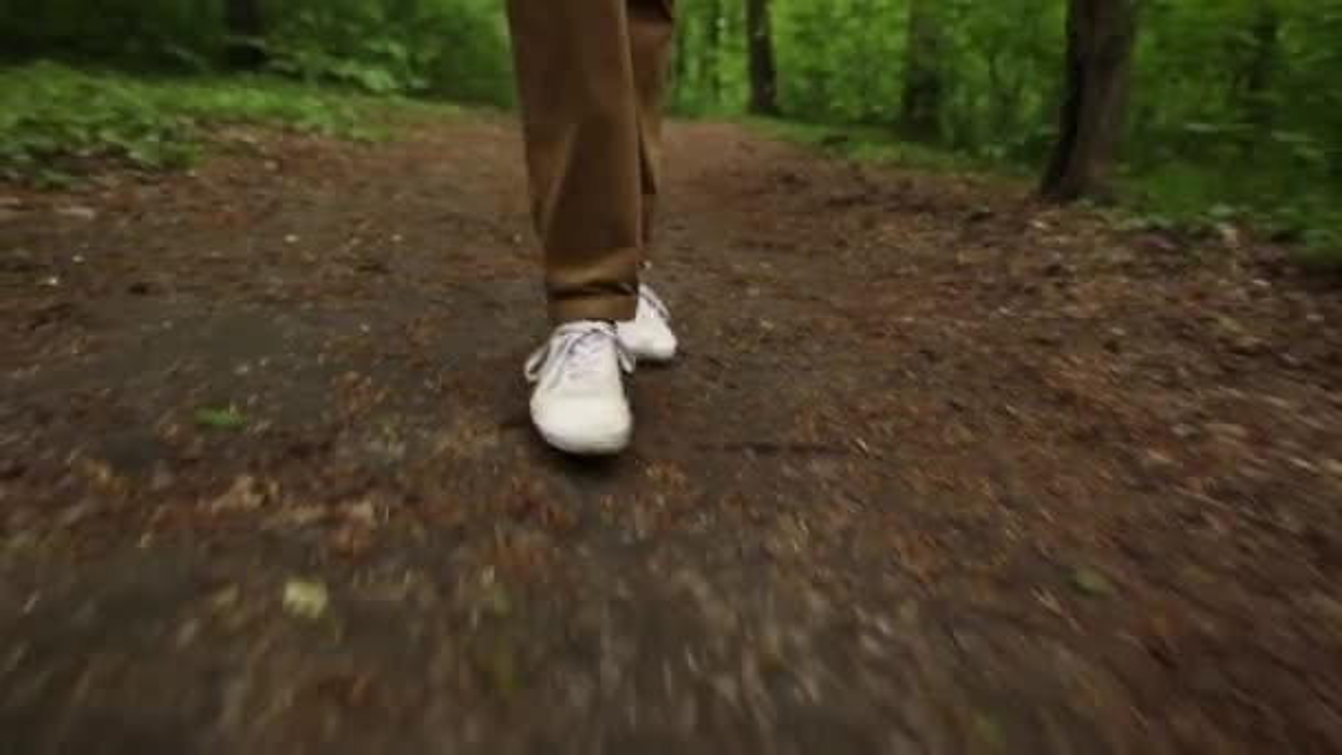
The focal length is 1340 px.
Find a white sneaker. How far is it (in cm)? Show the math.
Location: (581, 389)
Endpoints: (577, 323), (588, 453)
Span in pixels = √((588 - 577)² + (453 - 323)²) = 130 px
Real span ≈ 13.9 cm
Depth = focal length · real span / span in pixels = 1340 · 13.9 / 130 = 143.3 cm
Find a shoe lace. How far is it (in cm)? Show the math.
Location: (577, 352)
Endpoints: (528, 365), (621, 343)
Span in pixels = √((621 - 528)² + (365 - 343)²) = 96 px
Real span ≈ 10.5 cm
Depth = focal length · real span / span in pixels = 1340 · 10.5 / 96 = 146.6 cm
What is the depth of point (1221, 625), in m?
1.145
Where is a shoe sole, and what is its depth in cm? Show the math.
Location: (590, 444)
Endpoints: (546, 442), (627, 447)
Span in pixels = √((627 - 546)² + (447 - 442)²) = 81 px
Real span ≈ 8.4 cm
Depth = focal length · real span / span in pixels = 1340 · 8.4 / 81 = 139.0 cm
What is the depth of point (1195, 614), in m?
1.159
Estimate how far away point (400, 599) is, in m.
1.123
